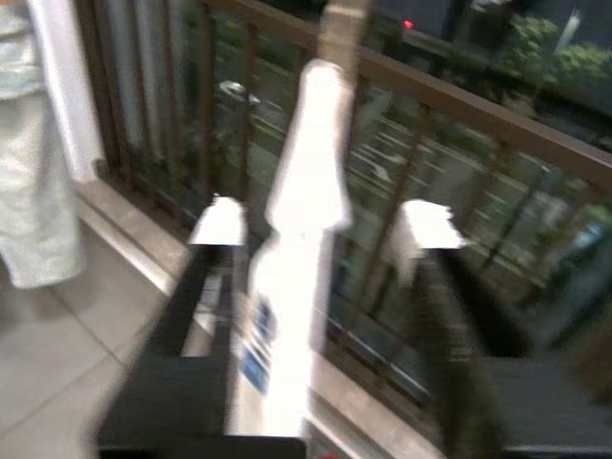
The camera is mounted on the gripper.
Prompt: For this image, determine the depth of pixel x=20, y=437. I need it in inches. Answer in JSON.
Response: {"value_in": 49.6}

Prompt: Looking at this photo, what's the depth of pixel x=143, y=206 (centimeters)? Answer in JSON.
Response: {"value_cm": 152.1}

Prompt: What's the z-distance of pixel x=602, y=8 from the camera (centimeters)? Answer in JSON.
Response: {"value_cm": 53.9}

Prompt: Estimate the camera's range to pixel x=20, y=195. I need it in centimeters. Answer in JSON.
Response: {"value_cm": 87.7}

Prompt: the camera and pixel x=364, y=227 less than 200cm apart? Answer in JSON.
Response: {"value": true}

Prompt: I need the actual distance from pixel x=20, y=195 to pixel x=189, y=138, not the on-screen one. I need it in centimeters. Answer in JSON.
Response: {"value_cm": 43.5}

